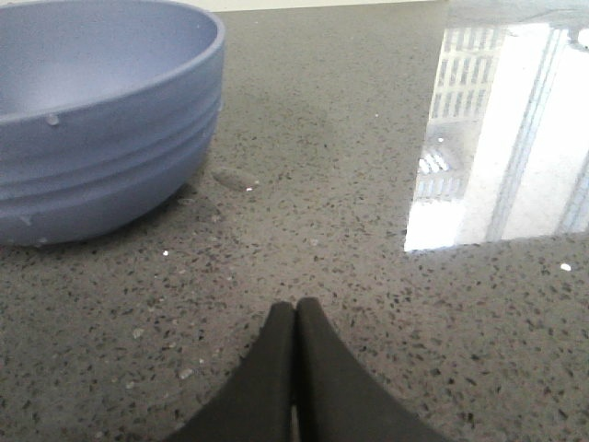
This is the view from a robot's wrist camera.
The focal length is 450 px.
the point at column 46, row 395 depth value:
13.8 centimetres
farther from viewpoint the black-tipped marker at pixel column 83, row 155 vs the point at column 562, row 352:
not in the image
periwinkle bowl (x, y):
column 93, row 121
